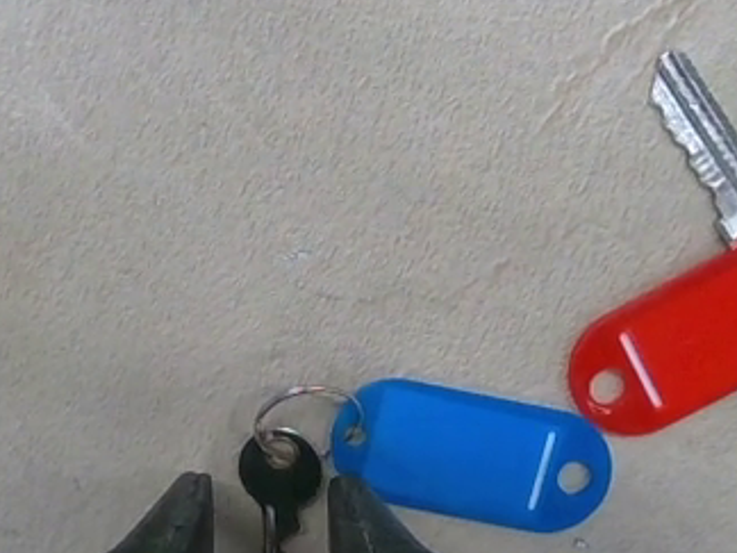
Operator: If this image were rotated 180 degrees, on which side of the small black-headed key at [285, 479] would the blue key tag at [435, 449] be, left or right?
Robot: left
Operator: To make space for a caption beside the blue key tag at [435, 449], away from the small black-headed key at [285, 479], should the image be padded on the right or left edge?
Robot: right
